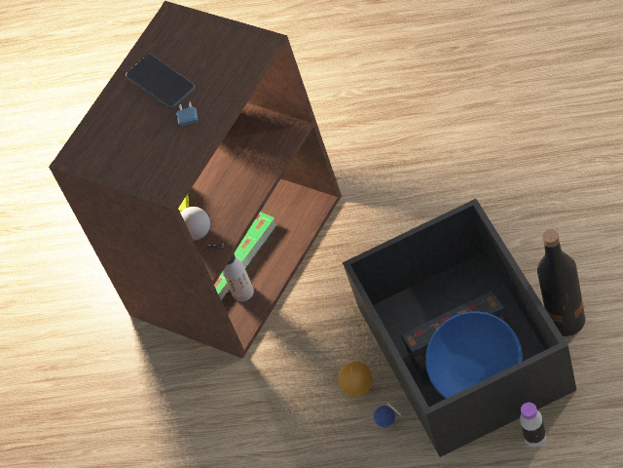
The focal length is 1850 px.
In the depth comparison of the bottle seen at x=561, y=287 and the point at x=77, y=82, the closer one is the bottle seen at x=561, y=287.
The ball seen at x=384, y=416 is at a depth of 12 ft.
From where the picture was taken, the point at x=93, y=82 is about 14 ft away.
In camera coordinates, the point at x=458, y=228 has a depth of 12 ft.
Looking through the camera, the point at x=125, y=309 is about 13 ft away.
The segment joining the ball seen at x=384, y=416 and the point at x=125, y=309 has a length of 2 ft.
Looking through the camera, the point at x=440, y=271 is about 13 ft away.
